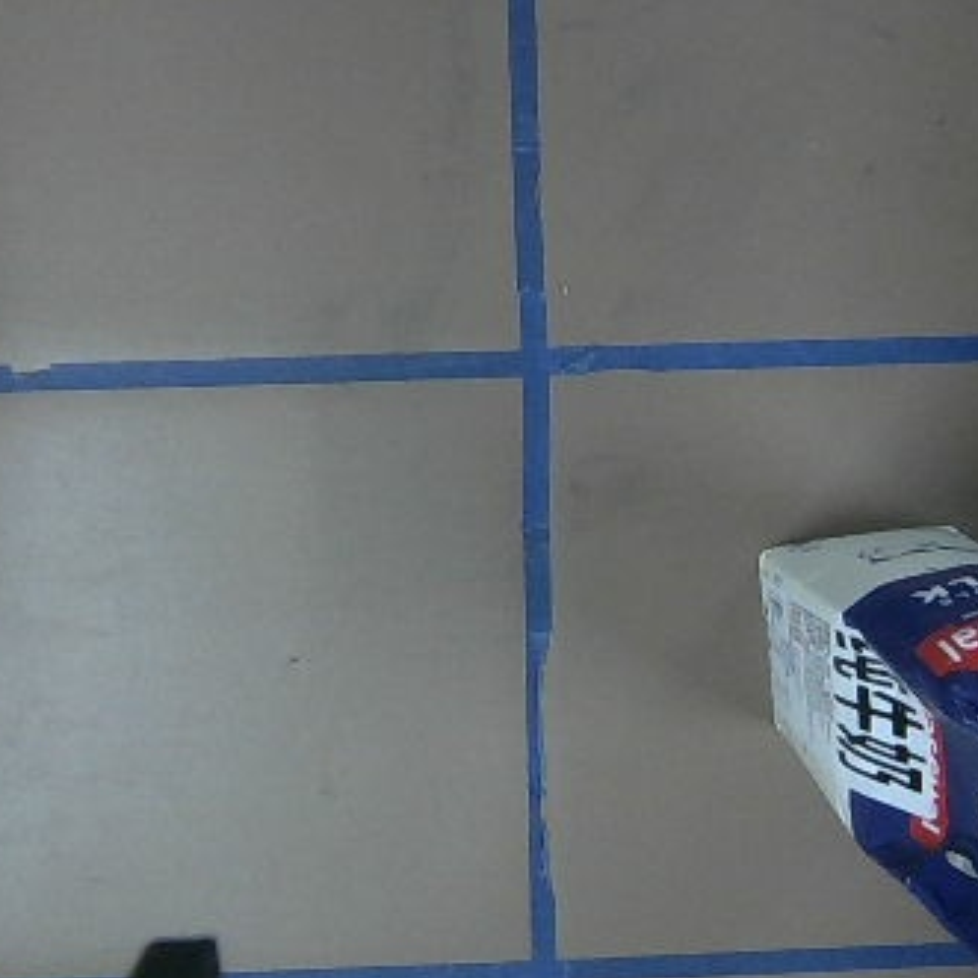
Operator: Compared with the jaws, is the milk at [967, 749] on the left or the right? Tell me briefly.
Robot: Right, that's it.
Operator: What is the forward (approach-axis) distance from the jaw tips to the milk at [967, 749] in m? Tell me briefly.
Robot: About 0.186m along the axis.
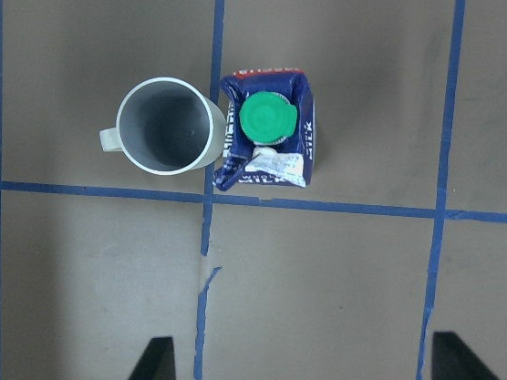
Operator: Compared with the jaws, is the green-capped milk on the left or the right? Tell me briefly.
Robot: Left, that's it.
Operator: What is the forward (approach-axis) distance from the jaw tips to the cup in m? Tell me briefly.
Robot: About 0.300m along the axis.
